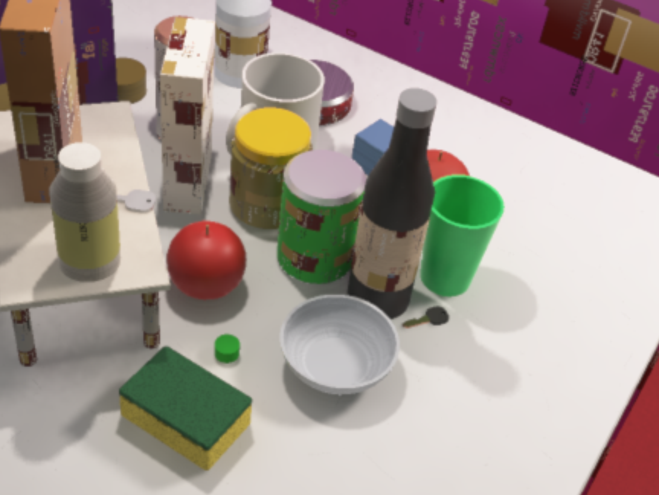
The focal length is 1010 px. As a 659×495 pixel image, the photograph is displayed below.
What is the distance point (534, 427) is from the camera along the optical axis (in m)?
0.869

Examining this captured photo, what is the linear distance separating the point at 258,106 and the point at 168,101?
12.6cm

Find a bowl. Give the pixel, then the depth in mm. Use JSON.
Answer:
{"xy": [339, 344], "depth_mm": 906}

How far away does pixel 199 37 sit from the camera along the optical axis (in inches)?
36.84

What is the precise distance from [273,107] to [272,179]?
9.3 centimetres

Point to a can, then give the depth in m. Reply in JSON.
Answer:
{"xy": [319, 216], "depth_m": 0.892}

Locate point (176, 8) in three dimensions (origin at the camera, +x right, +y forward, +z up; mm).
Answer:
(-191, 1264, 297)

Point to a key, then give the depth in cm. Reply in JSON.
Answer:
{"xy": [139, 200], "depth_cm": 86.7}

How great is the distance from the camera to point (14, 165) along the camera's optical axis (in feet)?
2.913

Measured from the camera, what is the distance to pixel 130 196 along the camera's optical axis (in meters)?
0.870

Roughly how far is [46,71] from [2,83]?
0.220 m

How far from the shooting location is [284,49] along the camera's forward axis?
1.225m

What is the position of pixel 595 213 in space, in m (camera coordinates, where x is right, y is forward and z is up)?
(0.282, 1.073, 0.036)

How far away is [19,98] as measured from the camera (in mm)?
780

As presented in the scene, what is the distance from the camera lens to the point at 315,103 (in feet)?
3.358

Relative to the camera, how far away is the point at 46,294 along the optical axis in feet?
2.589

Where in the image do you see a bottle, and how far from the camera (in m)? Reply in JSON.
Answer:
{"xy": [84, 216], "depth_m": 0.752}

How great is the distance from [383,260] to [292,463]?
0.191m
